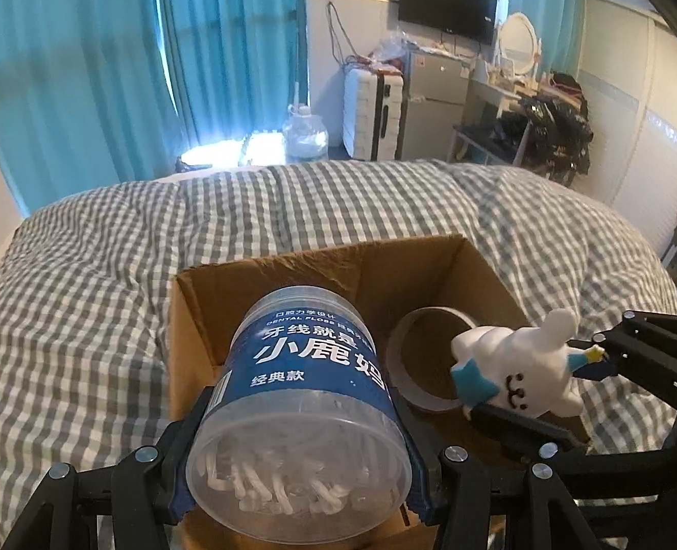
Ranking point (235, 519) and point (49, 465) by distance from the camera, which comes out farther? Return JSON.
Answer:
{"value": "point (49, 465)"}
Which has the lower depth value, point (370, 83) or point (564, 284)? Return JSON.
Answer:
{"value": "point (564, 284)"}
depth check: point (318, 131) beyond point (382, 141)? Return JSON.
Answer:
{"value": false}
